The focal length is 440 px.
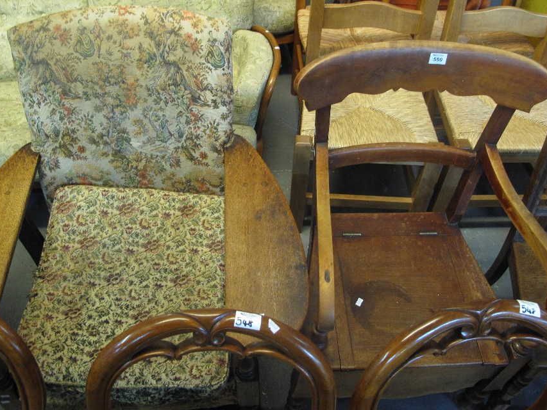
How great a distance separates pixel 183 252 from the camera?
3.47ft

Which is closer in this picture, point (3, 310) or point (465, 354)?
point (465, 354)

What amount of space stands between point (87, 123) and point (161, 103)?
0.20 meters

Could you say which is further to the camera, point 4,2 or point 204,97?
point 4,2

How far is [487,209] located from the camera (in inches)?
69.4

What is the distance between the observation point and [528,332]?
0.65 m

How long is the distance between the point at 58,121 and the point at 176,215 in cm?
36

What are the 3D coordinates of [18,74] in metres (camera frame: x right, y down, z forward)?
(-0.61, -0.31, 1.05)

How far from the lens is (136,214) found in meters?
1.12

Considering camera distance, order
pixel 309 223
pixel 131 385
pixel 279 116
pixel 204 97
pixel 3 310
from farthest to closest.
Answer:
pixel 279 116
pixel 309 223
pixel 3 310
pixel 204 97
pixel 131 385

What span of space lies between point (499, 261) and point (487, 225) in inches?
20.1

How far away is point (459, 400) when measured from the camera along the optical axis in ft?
3.93

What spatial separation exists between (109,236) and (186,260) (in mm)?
211

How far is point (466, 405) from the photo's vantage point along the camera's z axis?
118 cm

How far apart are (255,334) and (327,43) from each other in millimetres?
1448

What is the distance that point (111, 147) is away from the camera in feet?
3.67

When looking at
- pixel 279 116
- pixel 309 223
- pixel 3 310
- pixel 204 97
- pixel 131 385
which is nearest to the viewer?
pixel 131 385

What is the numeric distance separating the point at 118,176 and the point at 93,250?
217 millimetres

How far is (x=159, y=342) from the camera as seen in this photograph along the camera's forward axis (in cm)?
59

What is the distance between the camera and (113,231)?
3.58 ft

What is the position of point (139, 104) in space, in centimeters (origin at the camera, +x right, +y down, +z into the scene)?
(-32, -24, 106)

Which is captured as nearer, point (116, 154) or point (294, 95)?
point (116, 154)

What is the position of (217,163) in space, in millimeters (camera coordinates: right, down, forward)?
(-145, -106, 1136)
